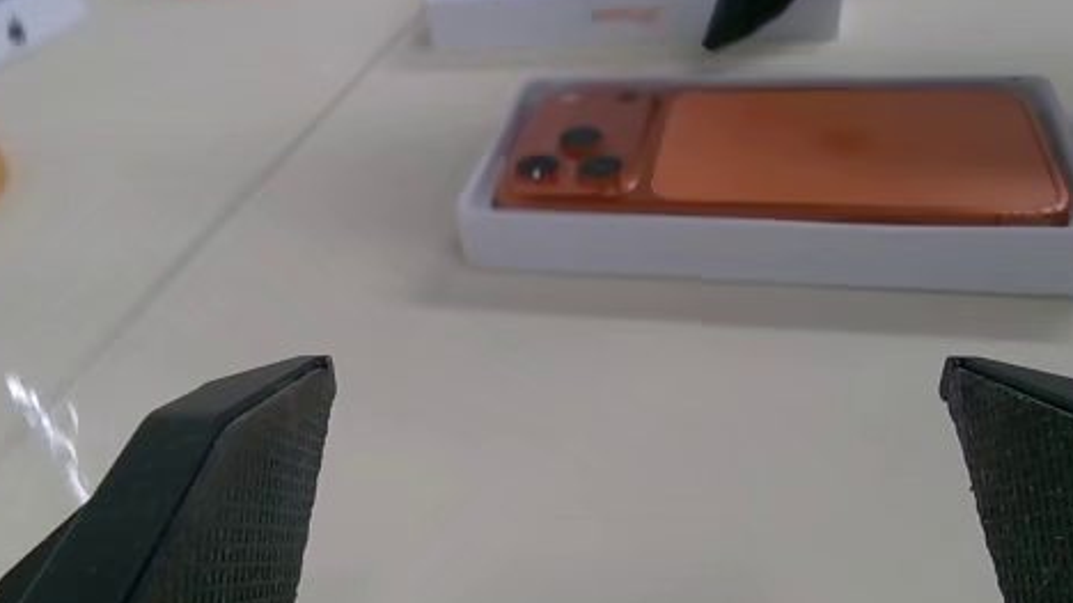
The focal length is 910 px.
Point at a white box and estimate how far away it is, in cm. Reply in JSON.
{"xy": [762, 251], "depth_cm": 25.1}
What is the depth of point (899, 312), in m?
0.24
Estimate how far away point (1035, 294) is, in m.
0.24
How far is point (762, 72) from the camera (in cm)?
36.0
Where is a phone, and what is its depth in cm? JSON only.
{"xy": [909, 154], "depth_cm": 26.3}
